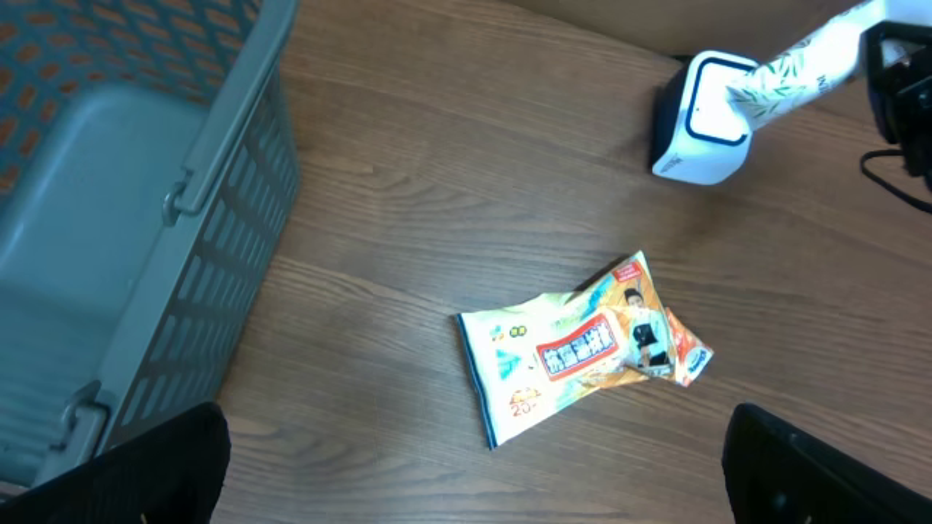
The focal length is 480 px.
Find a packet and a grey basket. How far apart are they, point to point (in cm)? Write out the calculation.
Packet: pixel (561, 347), depth ≈ 47.1 cm
Grey basket: pixel (150, 157), depth ≈ 47.4 cm
Difference in the image plane ≈ 45.5 cm
Depth difference = 47.4 - 47.1 = 0.3 cm
Distance = sqrt(difference in the image plane^2 + depth difference^2) = sqrt(45.5^2 + 0.3^2) = 45.5 cm
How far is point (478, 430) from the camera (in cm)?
48.7
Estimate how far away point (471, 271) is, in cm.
51.4
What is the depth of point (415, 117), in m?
0.538
